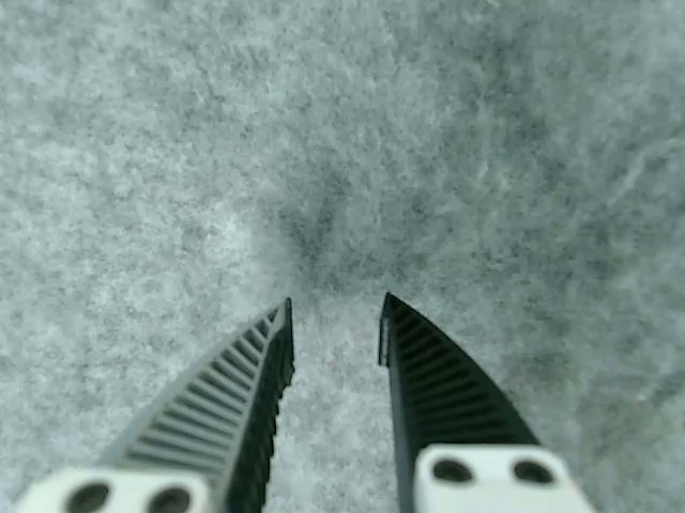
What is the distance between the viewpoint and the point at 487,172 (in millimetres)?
112

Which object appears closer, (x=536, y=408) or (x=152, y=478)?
(x=152, y=478)

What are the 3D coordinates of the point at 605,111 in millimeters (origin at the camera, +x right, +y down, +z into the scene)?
(61, -31, 109)

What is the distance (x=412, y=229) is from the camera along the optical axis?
11.5 centimetres

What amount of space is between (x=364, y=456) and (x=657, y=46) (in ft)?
0.403

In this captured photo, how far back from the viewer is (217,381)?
9.4cm

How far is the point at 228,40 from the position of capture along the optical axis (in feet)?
0.332

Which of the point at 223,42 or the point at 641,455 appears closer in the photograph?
the point at 223,42

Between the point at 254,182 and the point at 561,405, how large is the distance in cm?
10.1

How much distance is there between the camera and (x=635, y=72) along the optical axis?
0.107m

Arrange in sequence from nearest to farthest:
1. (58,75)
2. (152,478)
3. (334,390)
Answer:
1. (152,478)
2. (58,75)
3. (334,390)

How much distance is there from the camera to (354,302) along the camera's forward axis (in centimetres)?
12.1

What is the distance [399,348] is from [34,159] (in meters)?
0.089

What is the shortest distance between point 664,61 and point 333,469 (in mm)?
129

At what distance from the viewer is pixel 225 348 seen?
0.100 metres

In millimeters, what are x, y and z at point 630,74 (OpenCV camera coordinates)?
(66, -39, 107)

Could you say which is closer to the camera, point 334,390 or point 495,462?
point 495,462

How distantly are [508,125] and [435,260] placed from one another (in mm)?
35

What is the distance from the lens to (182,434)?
3.23 inches

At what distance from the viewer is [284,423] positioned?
13.1 centimetres

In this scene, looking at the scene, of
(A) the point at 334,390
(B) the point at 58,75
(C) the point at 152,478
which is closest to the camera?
(C) the point at 152,478

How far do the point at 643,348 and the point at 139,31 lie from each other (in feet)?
0.465

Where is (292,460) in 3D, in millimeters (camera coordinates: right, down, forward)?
(-11, 58, 135)
